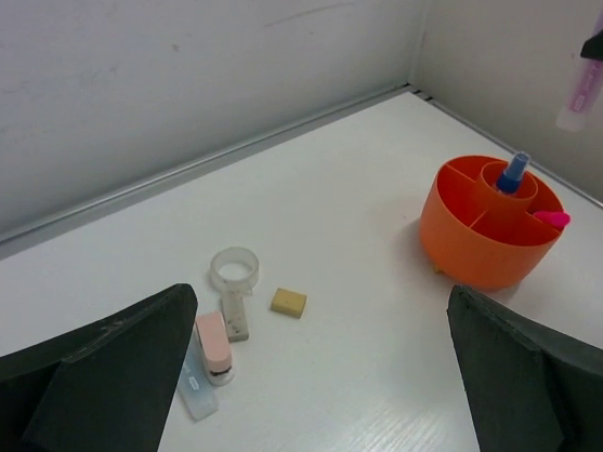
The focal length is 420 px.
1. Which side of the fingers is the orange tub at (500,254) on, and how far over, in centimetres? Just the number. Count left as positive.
-17.0
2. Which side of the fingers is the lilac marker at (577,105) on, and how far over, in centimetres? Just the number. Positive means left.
-21.4
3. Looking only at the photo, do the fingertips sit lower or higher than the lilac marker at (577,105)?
lower
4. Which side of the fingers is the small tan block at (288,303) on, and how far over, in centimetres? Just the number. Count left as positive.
4.3
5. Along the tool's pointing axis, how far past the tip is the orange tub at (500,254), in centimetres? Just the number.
17.8
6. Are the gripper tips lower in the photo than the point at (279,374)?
no
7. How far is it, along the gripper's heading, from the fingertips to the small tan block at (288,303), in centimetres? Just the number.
14.6
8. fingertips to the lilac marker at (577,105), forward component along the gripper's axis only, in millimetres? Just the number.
241
